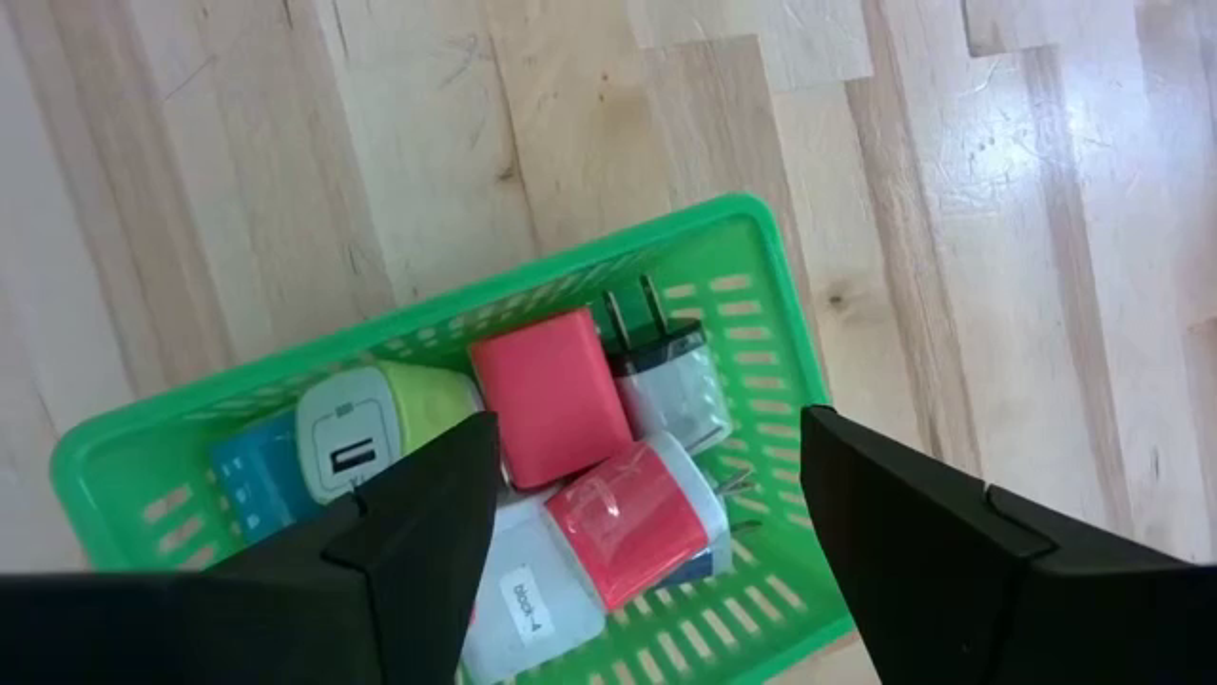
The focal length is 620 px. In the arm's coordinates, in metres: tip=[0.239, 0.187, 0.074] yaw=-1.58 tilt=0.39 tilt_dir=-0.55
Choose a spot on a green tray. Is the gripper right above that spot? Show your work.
Green tray: pixel (761, 269)
Where the gripper would land: (605, 404)
Offset right in the image: about 0.037 m
Offset up in the image: about 0.034 m
Image right, in the arm's axes = (cos(yaw), sin(yaw)) = (cos(-1.58), sin(-1.58)) = (-0.009, -1.000)
Image up, in the arm's axes = (-sin(yaw), cos(yaw)) = (1.000, -0.009)
Move = offset right * image right + offset up * image up = 0.037 * (-0.009, -1.000) + 0.034 * (1.000, -0.009) = (0.034, -0.037) m
Target = tip + move = (0.239, 0.187) + (0.034, -0.037) = (0.273, 0.150) m
Length of the move = sqrt(0.034^2 + (-0.037)^2) = 0.050 m
Lined up (within 0.02 m)? 0.050 >= 0.02, so no
